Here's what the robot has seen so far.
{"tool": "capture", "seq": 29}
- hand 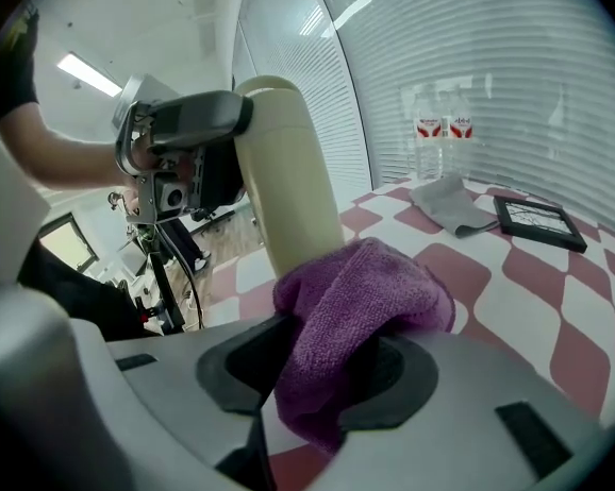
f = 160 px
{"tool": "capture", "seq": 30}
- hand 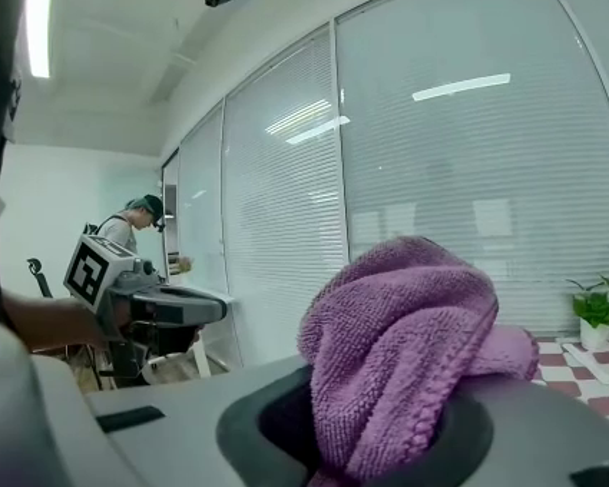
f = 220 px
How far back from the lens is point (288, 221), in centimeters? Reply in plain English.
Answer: It's 115.3 centimetres away.
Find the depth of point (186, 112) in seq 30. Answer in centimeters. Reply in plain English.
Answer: 216.2 centimetres.
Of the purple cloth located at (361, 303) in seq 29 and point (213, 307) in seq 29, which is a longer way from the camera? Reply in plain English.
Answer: Point (213, 307) in seq 29 is the more distant one.
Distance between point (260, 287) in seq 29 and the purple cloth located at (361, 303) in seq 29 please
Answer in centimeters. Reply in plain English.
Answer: Just about 17.3 centimetres.
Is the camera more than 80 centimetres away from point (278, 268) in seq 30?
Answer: Yes.
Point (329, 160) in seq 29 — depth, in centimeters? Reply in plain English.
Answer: Approximately 82.4 centimetres.
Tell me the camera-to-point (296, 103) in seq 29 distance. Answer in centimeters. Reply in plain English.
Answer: I'd estimate 7.9 centimetres.
